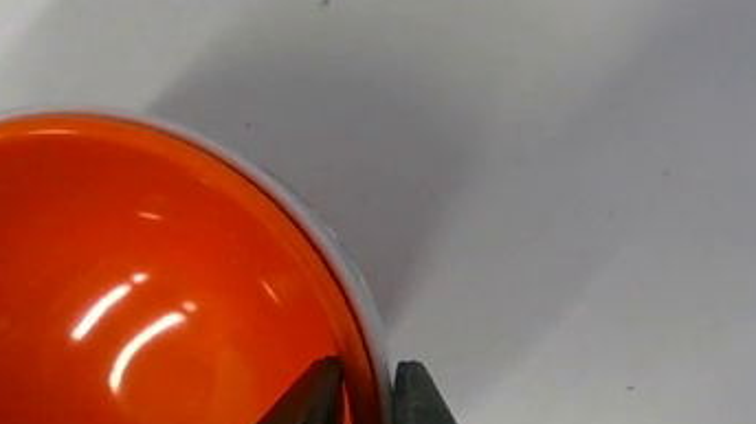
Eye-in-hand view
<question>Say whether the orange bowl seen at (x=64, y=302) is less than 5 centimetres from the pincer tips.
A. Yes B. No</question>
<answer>B</answer>
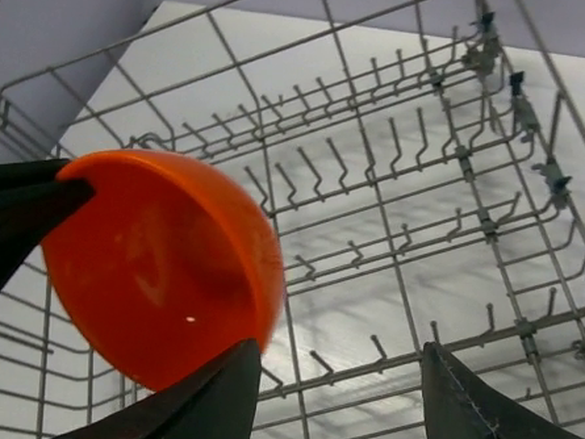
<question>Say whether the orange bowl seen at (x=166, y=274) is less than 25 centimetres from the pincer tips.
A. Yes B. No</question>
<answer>A</answer>
